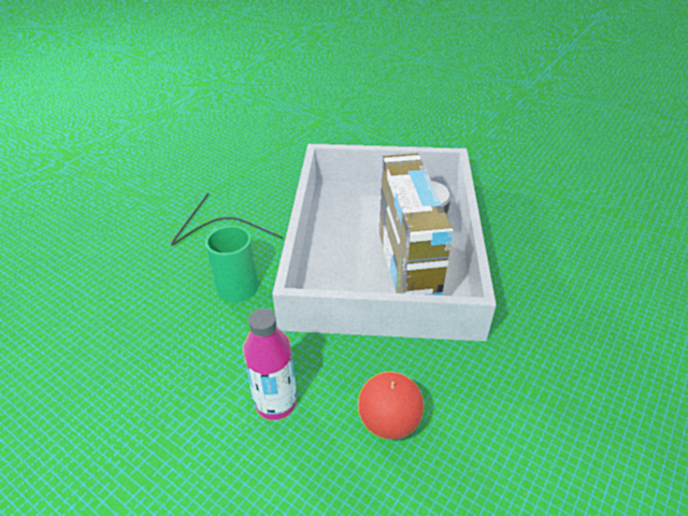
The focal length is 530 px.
Operator: The point at 218,238 and the box at 413,227: which is further from the camera? Reply in plain English.
Robot: The point at 218,238, it's more distant.
Operator: Not the pixel distance, the real one: how far is the box at 413,227 from the bottle at 270,367? (in cm) Reply in plain English.
Robot: That's roughly 26cm.
Operator: What's farther from the viewpoint: the mug at 232,266 or the bottle at 270,367? Reply in plain English.
Robot: The mug sits farther back.
